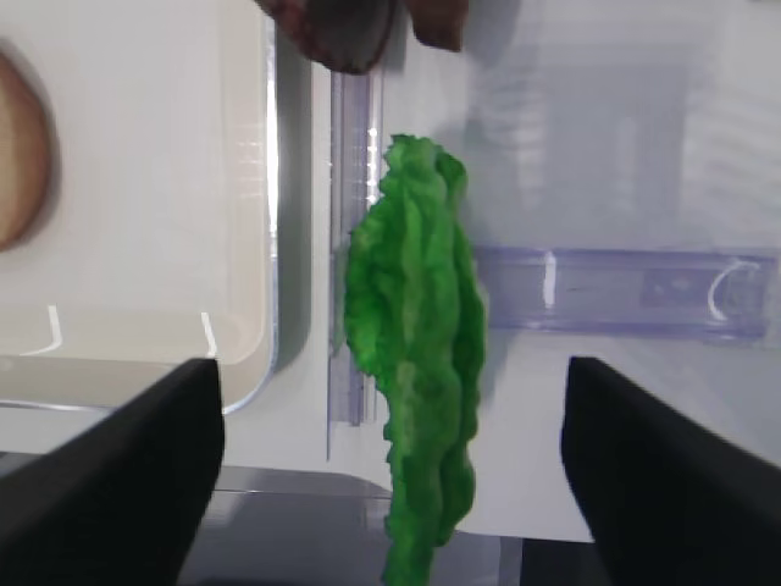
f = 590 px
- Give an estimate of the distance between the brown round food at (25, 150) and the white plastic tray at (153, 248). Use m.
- 0.056 m
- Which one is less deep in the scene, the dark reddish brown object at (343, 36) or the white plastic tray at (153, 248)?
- the dark reddish brown object
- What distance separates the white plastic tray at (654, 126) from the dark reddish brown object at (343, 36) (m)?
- 0.123 m
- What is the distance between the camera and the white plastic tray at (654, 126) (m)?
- 0.220 m
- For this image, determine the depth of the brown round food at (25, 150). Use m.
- 0.220 m
